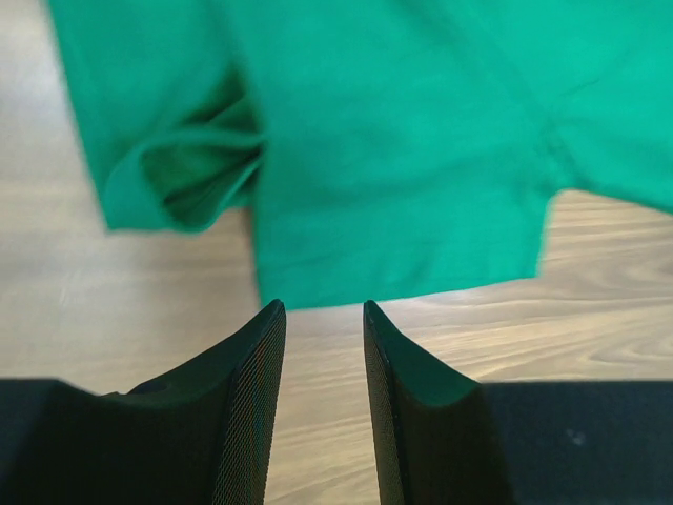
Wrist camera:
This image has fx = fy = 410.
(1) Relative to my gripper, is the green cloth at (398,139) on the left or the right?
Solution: right
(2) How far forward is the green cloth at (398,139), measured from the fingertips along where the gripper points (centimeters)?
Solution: 8.7 cm
